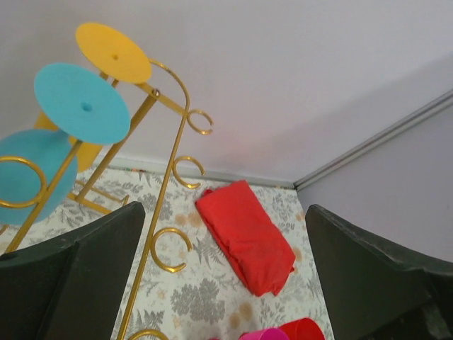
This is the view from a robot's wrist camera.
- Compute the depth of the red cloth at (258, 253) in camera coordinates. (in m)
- About 0.686m
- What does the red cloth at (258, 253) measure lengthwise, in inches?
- About 12.1in
